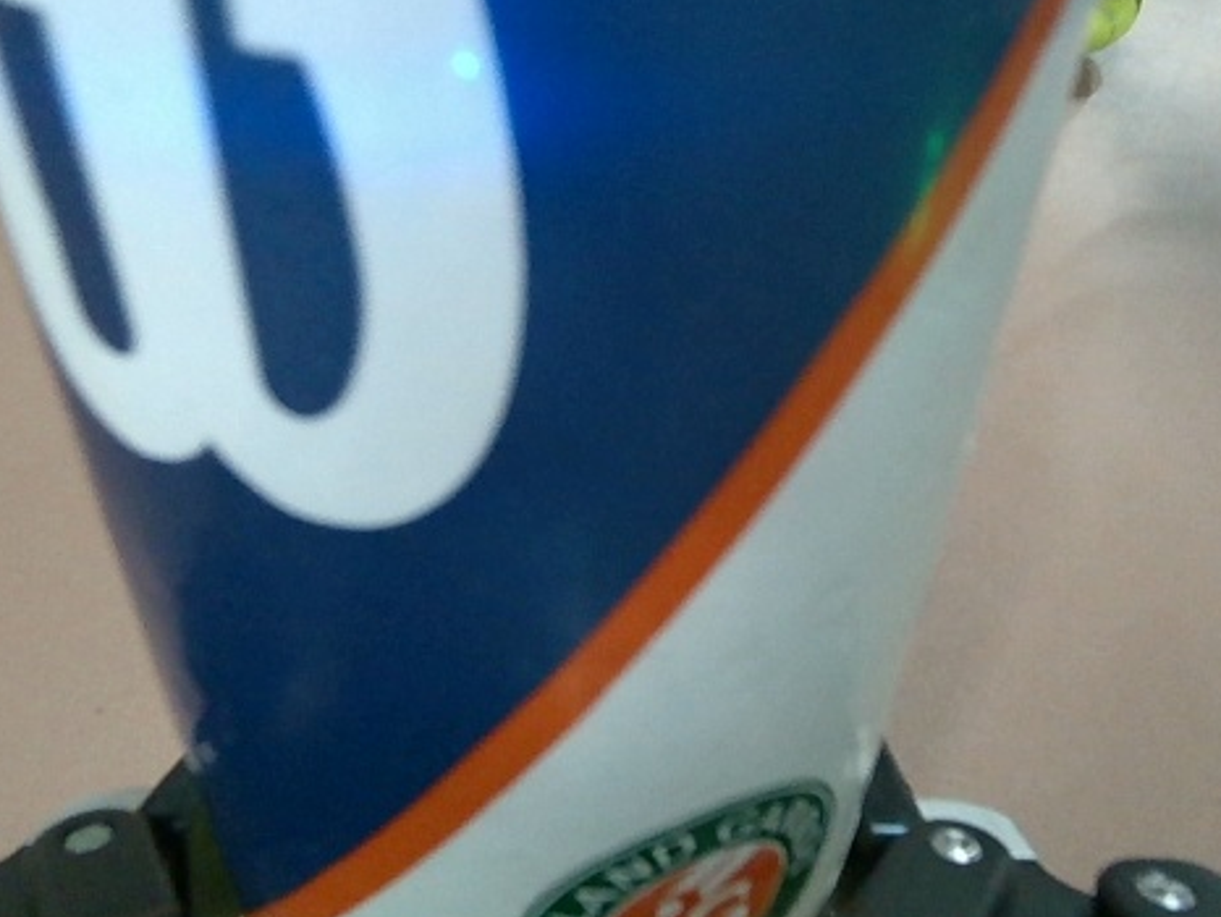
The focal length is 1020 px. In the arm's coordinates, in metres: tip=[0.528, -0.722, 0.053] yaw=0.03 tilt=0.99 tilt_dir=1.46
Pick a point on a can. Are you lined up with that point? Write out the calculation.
Can: pixel (514, 142)
Where the gripper would land if lowered vertically: (513, 903)
Offset right in the picture ≈ -0.020 m
Offset up in the picture ≈ -0.031 m (measured parallel to the ground, though from here the point appears above the landing spot)
Picture right, in the arm's axes = (cos(yaw), sin(yaw)) = (cos(0.03), sin(0.03)) = (1.000, 0.030)
Picture up, in the arm's axes = (-sin(yaw), cos(yaw)) = (-0.030, 1.000)
Move = offset right × picture right + offset up × picture up = -0.020 × (1.000, 0.030) + (-0.031) × (-0.030, 1.000) = (-0.019, -0.032) m
Goal = tip + move = (0.528, -0.722) + (-0.019, -0.032) = (0.509, -0.754) m
Length of the move = √((-0.019)² + (-0.032)²) = 0.037 m
Lined up (within 0.02 m)? 0.037 ≥ 0.02, so no
